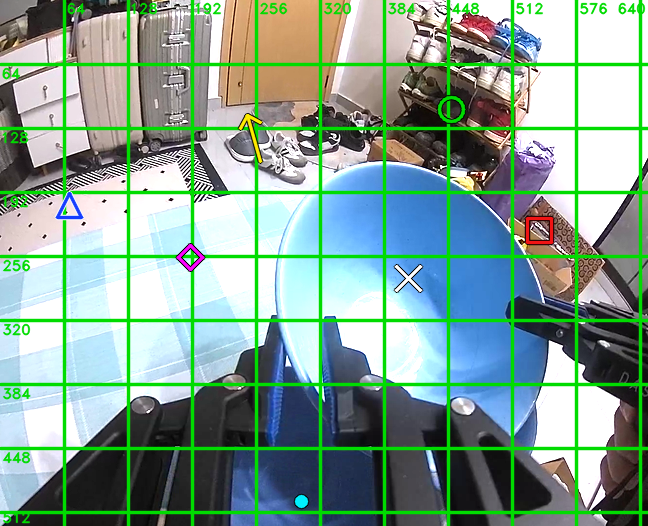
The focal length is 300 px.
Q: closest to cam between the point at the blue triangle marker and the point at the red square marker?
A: The point at the blue triangle marker.
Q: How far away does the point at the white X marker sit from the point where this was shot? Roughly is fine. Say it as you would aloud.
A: Twenty-four centimetres.
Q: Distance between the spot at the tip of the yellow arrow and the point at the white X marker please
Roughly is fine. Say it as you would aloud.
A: Two hundred thirty-four centimetres.
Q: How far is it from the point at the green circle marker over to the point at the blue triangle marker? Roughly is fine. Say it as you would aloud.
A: Two hundred twenty-seven centimetres.
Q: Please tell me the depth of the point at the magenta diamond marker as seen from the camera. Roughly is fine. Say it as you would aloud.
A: Forty-seven centimetres.
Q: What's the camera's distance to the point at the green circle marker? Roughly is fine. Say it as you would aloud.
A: One hundred fifty centimetres.
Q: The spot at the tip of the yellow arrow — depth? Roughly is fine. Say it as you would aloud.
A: Two hundred fourteen centimetres.
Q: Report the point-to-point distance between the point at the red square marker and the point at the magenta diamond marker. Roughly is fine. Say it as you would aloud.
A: One hundred seventy-nine centimetres.
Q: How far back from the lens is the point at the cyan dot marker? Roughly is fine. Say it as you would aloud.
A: Twenty-six centimetres.
